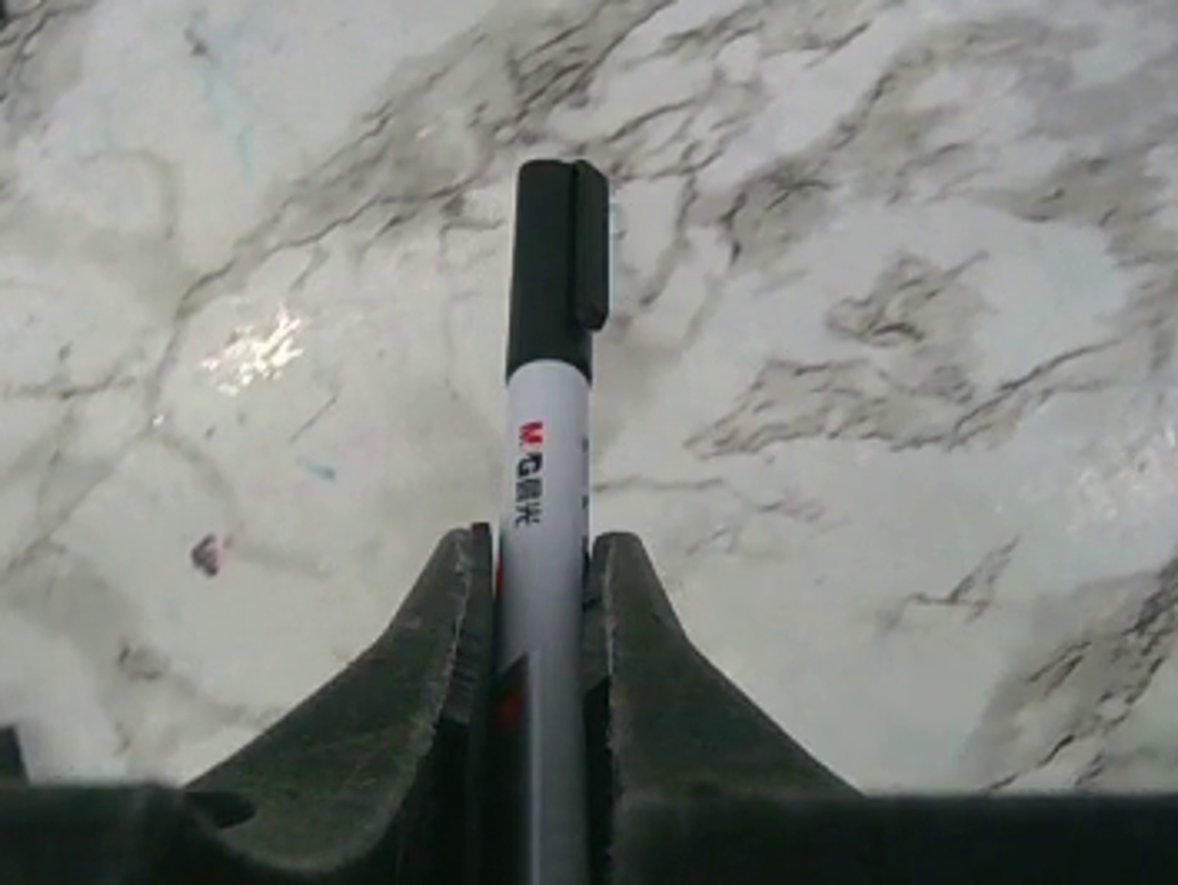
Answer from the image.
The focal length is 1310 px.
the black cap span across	0.012 meters
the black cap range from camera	0.177 meters
